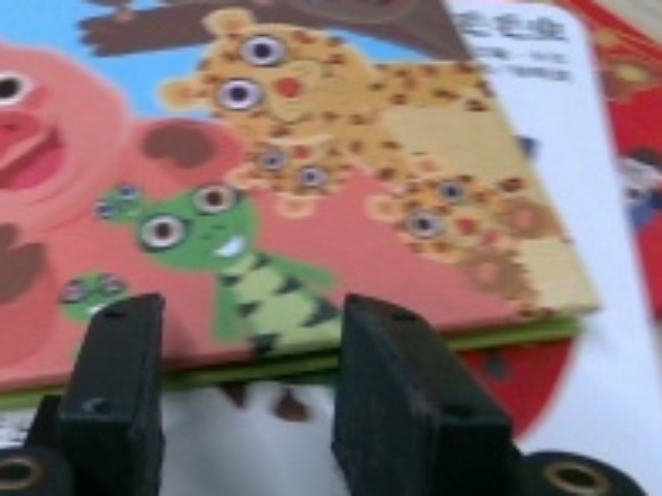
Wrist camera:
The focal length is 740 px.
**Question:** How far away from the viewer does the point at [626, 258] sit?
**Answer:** ~14.0 cm

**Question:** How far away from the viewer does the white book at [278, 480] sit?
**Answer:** ~9.5 cm

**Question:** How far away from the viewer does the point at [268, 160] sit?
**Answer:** ~11.8 cm

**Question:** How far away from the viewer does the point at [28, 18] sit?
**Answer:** ~14.1 cm

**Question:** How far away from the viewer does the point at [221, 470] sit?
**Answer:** ~9.4 cm

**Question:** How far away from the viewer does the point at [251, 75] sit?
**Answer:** ~13.4 cm

